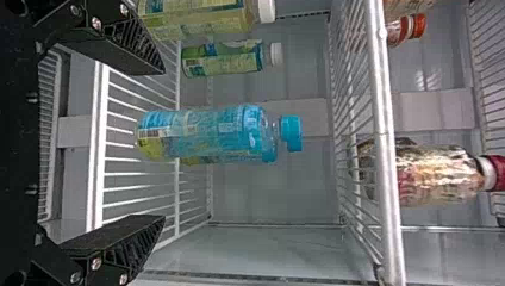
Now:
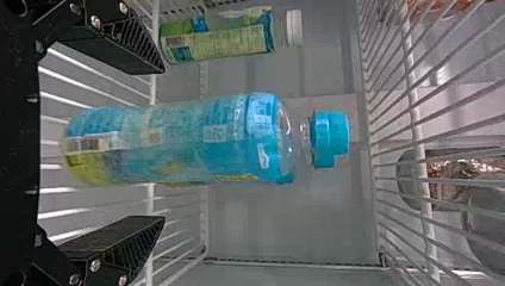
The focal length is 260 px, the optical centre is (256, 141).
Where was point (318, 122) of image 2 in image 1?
[282, 121]
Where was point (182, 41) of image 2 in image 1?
[198, 62]
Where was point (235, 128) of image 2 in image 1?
[237, 124]
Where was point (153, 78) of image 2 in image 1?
[177, 88]
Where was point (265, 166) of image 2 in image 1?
[253, 145]
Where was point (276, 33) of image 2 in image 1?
[264, 59]
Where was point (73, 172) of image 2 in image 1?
[142, 149]
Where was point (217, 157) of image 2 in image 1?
[227, 140]
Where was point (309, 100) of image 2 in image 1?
[290, 103]
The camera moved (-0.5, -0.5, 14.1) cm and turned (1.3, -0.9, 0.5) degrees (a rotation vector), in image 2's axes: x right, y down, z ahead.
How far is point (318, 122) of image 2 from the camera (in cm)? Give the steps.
Same point in image 1: (282, 121)
Lens distortion: small
Corrected for the turn = (282, 121) rotated by (-1.3, 0.9, -0.5) degrees = (286, 127)
Shift in x = 286 - 318 = -32 px
Pixels from centre = 286 - 256 = 30 px
Depth = (focal length * move right - pixels from centre * move ahead) / shift = (260 * (-0.5) - 30 * 14.1) / (-32) = (-130 - 423) / (-32) = -553 / (-32) = 17.3 cm
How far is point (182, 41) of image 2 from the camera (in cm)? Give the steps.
Same point in image 1: (198, 62)
Lens distortion: small
Corrected for the turn = (198, 62) rotated by (-1.3, 0.9, -0.5) degrees = (202, 69)
Shift in y = 69 - 41 = 28 px
Pixels from centre = 69 - 141 = -72 px
Depth = (focal length * move down - pixels from centre * move ahead) / shift = (260 * (-0.5) - (-72) * 14.1) / 28 = (-130 - (-1015.2)) / 28 = 885.2 / 28 = 31.6 cm
